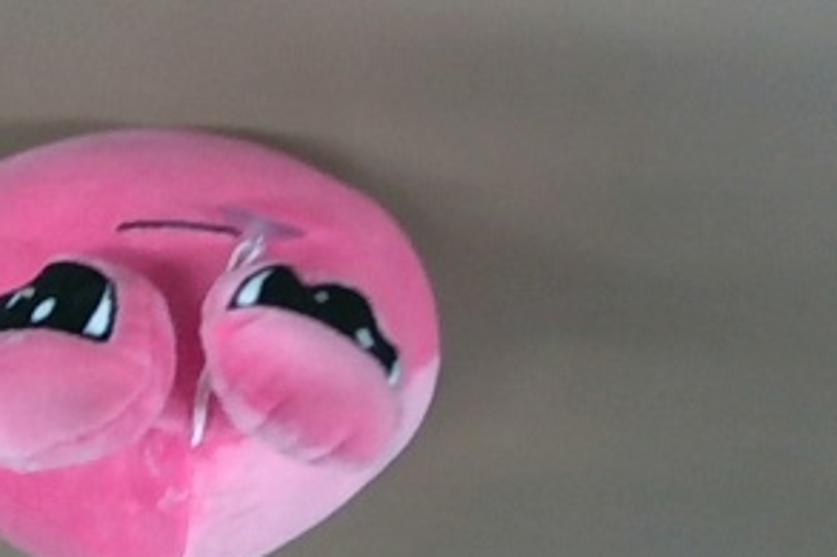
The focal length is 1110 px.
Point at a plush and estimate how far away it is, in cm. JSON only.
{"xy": [155, 338], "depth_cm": 25.9}
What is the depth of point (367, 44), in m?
0.41
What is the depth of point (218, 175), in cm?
33.2
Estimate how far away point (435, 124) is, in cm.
41.9
